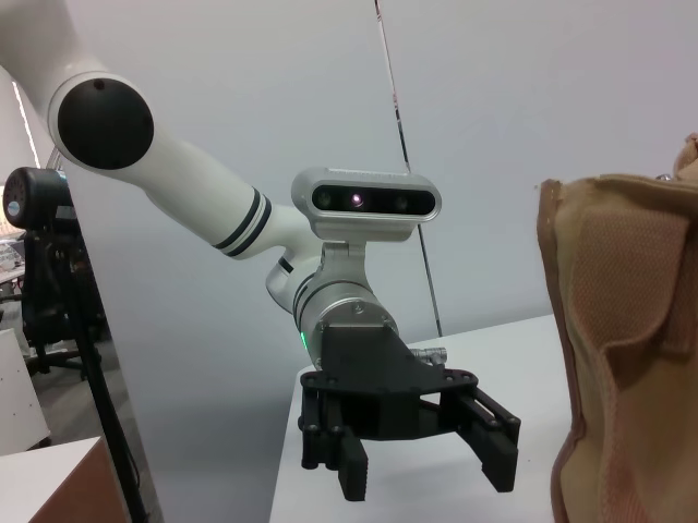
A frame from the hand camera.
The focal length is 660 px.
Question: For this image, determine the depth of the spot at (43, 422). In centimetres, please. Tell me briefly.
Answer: The distance between the lens and the spot at (43, 422) is 341.6cm.

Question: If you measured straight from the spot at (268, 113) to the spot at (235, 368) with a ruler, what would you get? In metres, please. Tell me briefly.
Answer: A straight line from the spot at (268, 113) to the spot at (235, 368) would be 0.339m long.

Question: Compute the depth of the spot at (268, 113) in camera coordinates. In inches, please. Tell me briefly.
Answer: The camera sees the spot at (268, 113) at a depth of 32.8in.

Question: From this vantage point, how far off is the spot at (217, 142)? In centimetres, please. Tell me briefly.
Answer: In camera coordinates, the spot at (217, 142) has a depth of 84.0cm.

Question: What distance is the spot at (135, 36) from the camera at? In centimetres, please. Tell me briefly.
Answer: The estimated depth of the spot at (135, 36) from the camera is 81.8cm.

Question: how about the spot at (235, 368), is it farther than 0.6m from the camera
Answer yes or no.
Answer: yes

